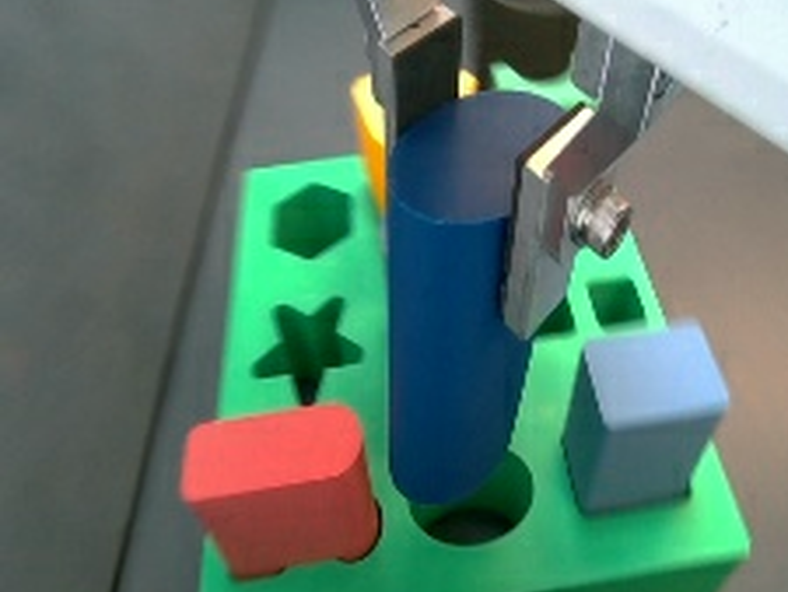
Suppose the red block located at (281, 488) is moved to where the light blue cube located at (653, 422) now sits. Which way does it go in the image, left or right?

Right

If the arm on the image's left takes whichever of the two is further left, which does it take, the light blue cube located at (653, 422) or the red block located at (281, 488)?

The red block

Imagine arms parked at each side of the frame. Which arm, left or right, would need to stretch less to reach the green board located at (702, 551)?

Right

